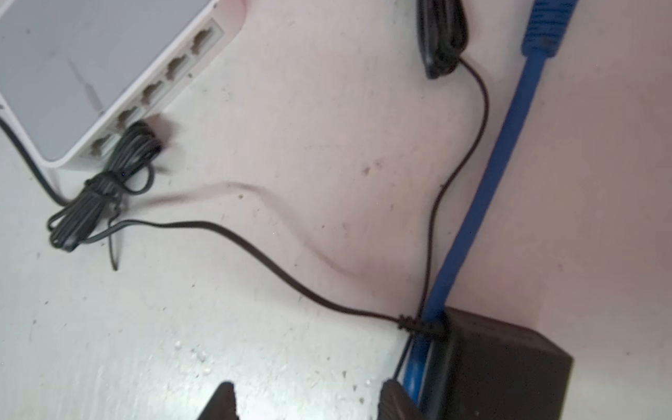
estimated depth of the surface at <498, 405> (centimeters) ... 11.0
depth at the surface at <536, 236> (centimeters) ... 13.5
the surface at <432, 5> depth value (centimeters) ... 12.8
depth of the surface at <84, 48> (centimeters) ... 12.8
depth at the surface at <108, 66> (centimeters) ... 12.7
